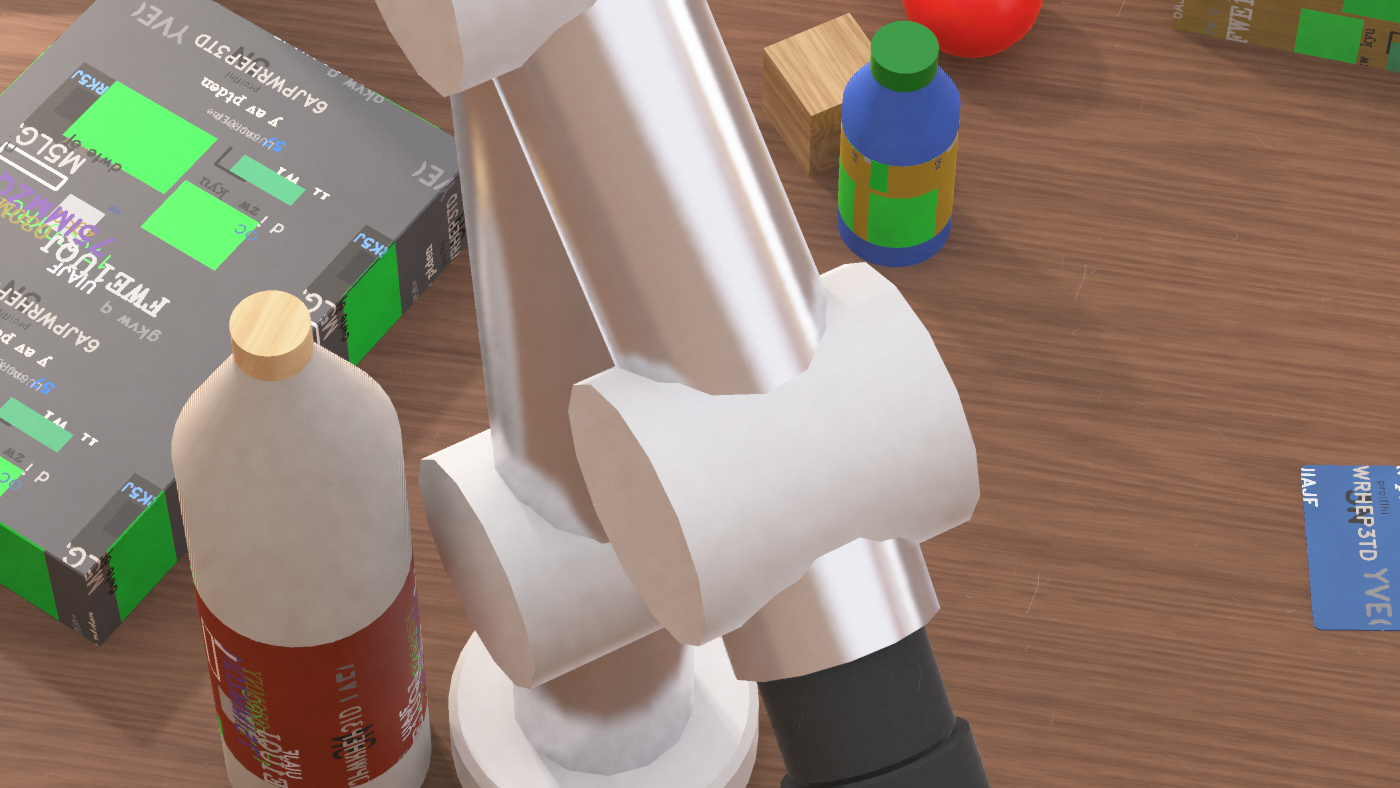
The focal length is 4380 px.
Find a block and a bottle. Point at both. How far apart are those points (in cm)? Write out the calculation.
Block: at (813, 88), depth: about 201.5 cm
Bottle: at (898, 150), depth: about 194.2 cm
Gap in the image plane: about 4.8 cm
Depth gap = 201.5 - 194.2 = 7.3 cm
Straight-line distance = sqrt(gap in the image plane^2 + depth gap^2) = sqrt(4.8^2 + 7.3^2) = 8.7 cm
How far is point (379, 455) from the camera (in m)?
1.661
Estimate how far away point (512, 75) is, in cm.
145.6
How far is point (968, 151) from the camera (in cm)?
205.2
